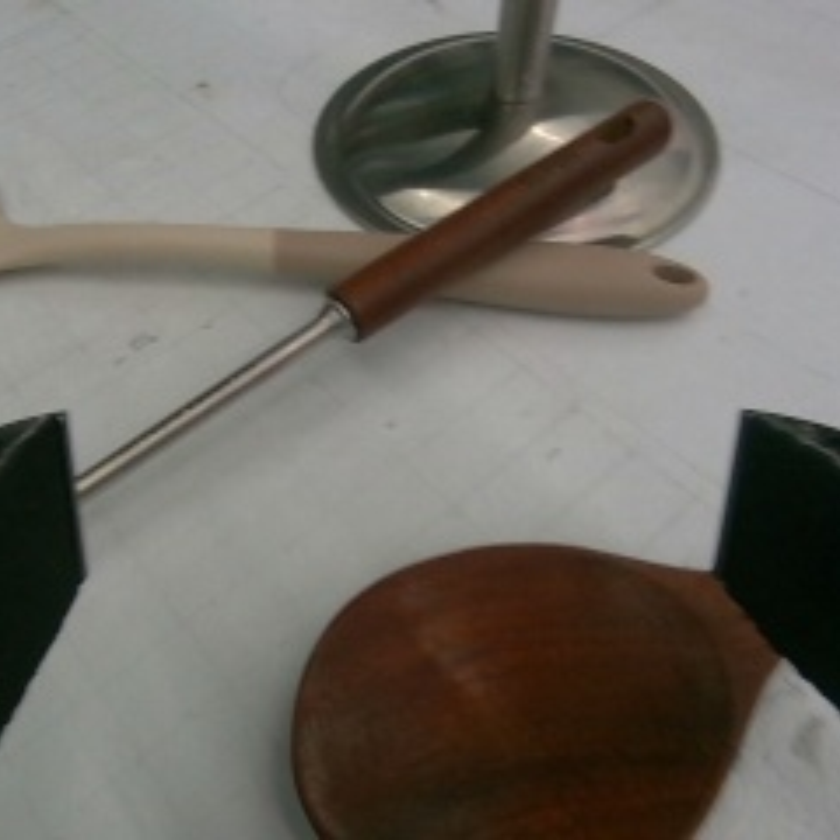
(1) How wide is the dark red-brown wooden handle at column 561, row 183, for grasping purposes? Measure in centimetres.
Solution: 1.7
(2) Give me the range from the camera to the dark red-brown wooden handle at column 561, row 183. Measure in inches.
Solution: 8.6
